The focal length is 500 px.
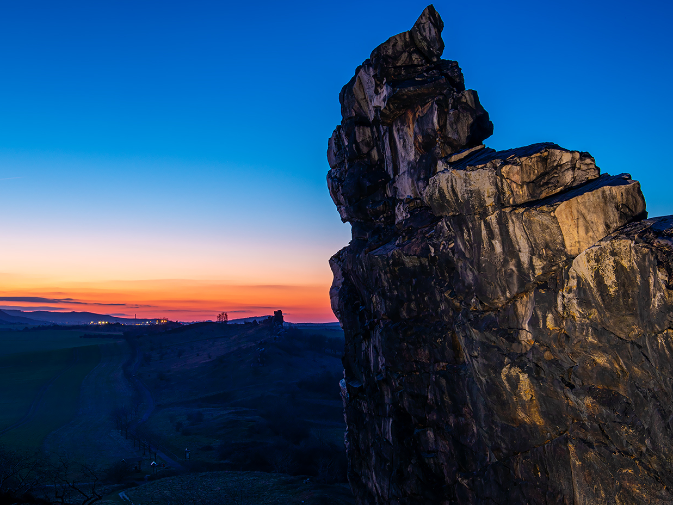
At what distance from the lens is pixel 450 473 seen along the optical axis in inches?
1123

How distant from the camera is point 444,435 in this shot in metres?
29.0

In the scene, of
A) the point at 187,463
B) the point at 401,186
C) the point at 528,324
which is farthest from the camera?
the point at 187,463

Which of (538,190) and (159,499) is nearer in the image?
(538,190)

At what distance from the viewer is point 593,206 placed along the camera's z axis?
19.6 m

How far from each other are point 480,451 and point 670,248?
49.6ft

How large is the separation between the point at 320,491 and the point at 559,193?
142 ft

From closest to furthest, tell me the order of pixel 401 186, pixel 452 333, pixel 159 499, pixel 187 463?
pixel 452 333
pixel 401 186
pixel 159 499
pixel 187 463

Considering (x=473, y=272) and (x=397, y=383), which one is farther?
(x=397, y=383)

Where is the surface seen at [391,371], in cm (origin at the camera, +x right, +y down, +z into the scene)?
(368, 785, 3294)

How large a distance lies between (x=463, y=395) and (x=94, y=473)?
5406 cm

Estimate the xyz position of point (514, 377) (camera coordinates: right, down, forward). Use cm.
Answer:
(829, 582, 2271)

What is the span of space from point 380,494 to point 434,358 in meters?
12.4

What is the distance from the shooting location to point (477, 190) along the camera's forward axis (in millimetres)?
23909

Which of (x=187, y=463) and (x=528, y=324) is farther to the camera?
(x=187, y=463)

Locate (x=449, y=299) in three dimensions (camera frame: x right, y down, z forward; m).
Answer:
(6.33, 2.59, 27.69)

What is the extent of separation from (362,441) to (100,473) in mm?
41111

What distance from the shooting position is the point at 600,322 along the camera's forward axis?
60.5 ft

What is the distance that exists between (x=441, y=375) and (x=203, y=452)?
5518 centimetres

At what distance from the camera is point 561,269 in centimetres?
2048

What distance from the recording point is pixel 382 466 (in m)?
34.4

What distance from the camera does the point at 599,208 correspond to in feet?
63.9

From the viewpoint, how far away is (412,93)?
30.5m
